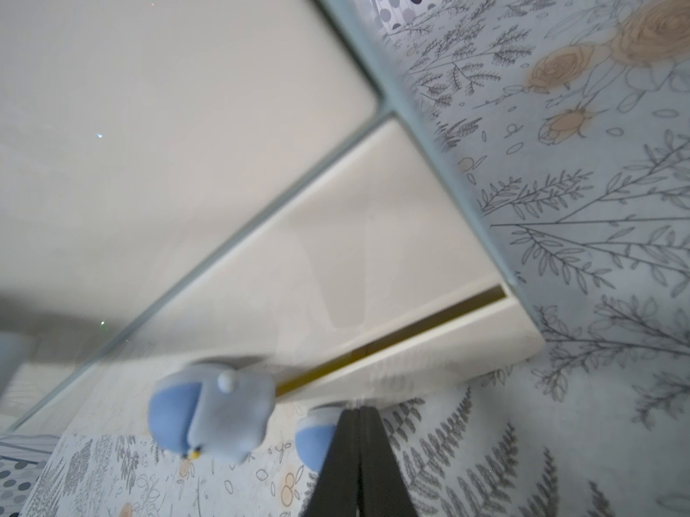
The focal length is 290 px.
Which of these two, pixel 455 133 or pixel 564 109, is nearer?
pixel 564 109

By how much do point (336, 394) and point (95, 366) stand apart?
0.232ft

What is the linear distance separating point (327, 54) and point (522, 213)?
131mm

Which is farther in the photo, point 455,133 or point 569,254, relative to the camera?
point 455,133

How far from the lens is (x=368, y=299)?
6.9 cm

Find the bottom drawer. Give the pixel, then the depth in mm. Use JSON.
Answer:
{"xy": [463, 343], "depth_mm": 89}

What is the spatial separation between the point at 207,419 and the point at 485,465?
0.097m

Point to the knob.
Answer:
[312,441]

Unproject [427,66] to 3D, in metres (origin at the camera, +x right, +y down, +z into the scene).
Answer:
(0.066, -0.143, 0.228)

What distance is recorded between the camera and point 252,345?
0.257 feet

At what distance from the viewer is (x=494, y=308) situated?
0.077m

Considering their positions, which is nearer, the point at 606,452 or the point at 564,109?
the point at 606,452

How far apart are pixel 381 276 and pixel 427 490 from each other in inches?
3.92

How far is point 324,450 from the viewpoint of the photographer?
98 mm

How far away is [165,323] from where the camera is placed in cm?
6.7

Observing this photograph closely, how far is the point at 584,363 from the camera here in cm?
9.7

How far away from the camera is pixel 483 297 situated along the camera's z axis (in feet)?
0.245

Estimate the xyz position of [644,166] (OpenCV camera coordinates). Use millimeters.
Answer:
(117, -34, 107)

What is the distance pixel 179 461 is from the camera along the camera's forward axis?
232 mm
